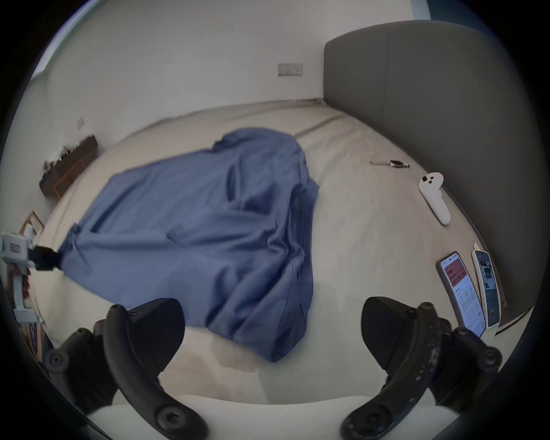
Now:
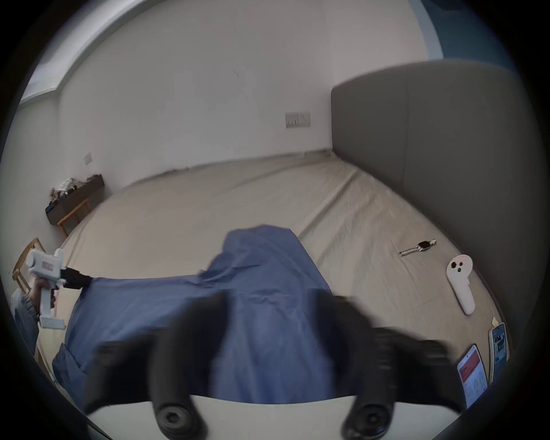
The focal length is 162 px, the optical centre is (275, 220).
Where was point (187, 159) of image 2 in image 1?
[180, 108]
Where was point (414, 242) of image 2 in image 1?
[386, 159]
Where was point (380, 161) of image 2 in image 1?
[364, 104]
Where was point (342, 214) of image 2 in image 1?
[321, 135]
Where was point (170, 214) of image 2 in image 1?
[165, 145]
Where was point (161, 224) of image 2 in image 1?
[158, 152]
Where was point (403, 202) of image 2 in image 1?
[381, 137]
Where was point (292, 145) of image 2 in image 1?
[283, 93]
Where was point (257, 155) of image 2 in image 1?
[249, 101]
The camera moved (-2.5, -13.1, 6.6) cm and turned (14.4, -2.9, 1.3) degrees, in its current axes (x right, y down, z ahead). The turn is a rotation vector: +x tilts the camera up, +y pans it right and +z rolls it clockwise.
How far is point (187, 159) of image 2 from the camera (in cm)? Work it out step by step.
Same point in image 1: (180, 108)
Lens distortion: too large to triangulate
Estimated depth ≈ 109.4 cm
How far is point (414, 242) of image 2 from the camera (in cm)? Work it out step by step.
Same point in image 1: (386, 159)
Lens distortion: too large to triangulate
Estimated depth ≈ 29.7 cm
